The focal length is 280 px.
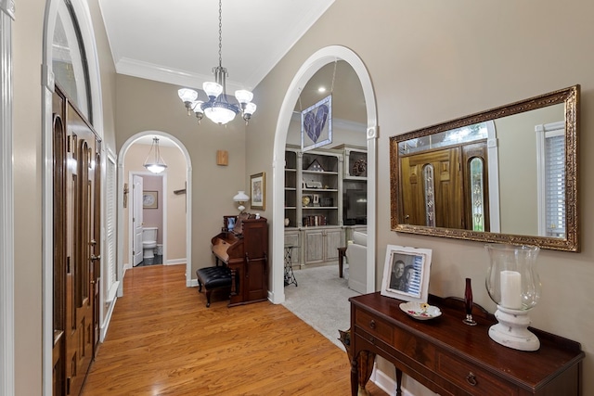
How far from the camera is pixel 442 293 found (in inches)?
70.6

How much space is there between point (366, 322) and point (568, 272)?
1.06 m

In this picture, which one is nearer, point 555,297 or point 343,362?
point 555,297

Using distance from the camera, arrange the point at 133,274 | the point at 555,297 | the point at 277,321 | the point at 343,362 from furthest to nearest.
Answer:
the point at 133,274
the point at 277,321
the point at 343,362
the point at 555,297

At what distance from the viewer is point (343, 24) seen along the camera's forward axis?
8.75 ft

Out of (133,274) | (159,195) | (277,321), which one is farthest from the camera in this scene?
(159,195)

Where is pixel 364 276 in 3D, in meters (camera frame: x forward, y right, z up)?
(4.27, 1.04, -1.22)

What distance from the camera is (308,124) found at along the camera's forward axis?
3.41 m

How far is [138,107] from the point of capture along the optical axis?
4.31m

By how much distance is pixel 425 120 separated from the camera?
190 cm

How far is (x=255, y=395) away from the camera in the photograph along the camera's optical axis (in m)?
2.08

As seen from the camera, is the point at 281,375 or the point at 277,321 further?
the point at 277,321

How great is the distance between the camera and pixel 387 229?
7.14ft

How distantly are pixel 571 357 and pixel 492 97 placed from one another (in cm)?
129

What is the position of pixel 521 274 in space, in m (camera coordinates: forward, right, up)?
(1.27, 1.04, -0.36)

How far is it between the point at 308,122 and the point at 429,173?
73.4 inches

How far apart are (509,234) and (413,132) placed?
879 mm

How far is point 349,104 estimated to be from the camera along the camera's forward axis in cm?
537

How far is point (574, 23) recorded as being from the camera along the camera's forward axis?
124 cm

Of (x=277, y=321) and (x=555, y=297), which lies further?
(x=277, y=321)

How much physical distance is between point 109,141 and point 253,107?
1963 mm

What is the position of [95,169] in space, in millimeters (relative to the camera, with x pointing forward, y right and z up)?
(2545, -1865, 266)

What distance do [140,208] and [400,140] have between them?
22.0 feet
